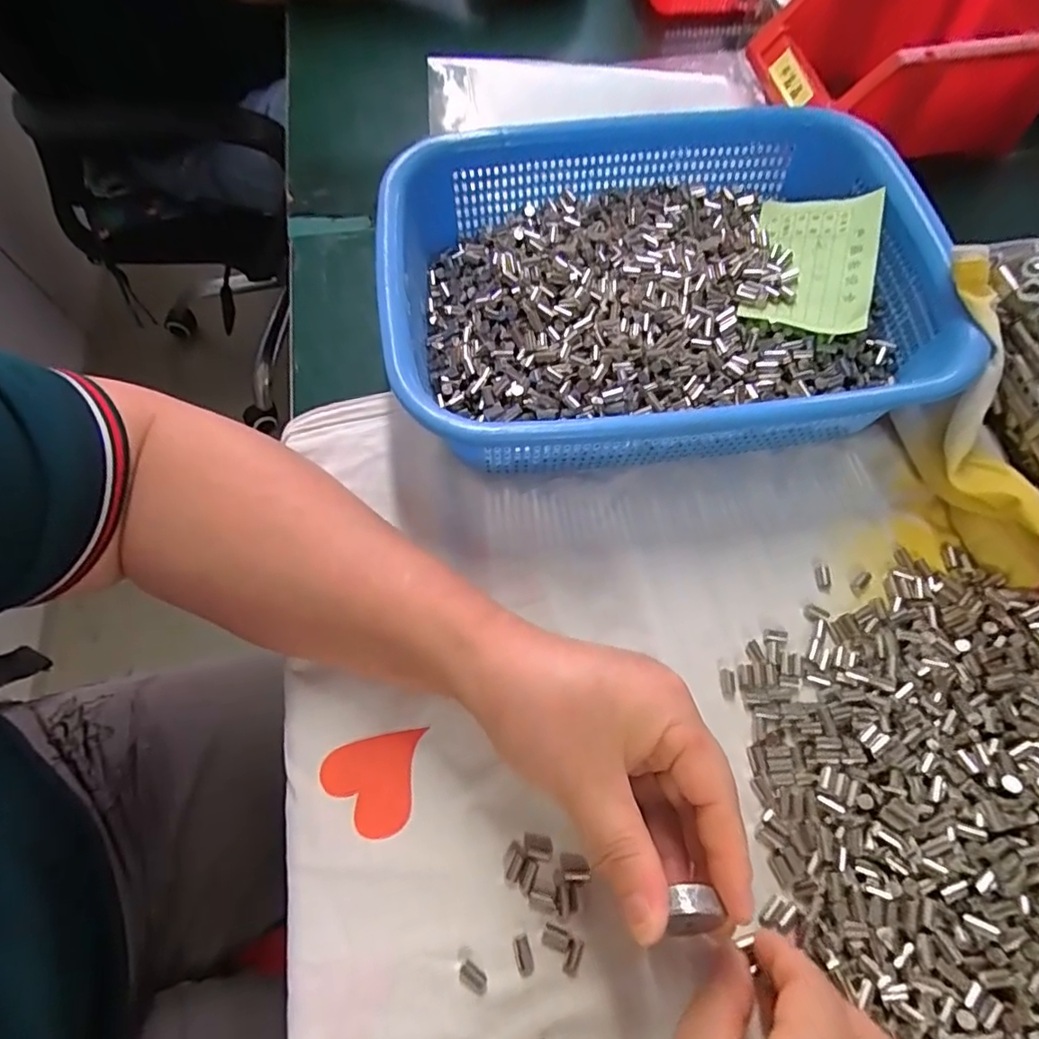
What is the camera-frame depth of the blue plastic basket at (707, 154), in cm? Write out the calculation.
Opposite edges: (378, 310), (953, 247)
True span across the view: about 32.0 cm
Span in the image = sqrt((953 - 378)^2 + (310 - 247)^2) = 578 px
Focal length: about 590 px
Depth = focal length * true span / span in the image = 590 * 32.0 / 578 = 32.7 cm
